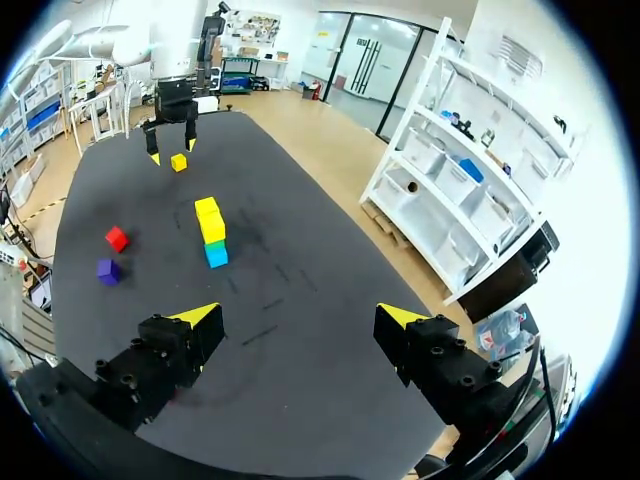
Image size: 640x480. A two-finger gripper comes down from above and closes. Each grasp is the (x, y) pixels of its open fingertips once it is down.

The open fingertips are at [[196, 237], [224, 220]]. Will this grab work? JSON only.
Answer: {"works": true}

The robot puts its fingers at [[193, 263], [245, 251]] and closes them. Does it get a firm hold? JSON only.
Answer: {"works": false, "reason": "misses"}

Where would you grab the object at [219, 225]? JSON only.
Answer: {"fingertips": [[194, 233], [227, 224]]}

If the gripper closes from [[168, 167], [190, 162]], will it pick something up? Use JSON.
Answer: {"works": true}

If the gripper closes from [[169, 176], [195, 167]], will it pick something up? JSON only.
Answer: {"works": false, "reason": "misses"}

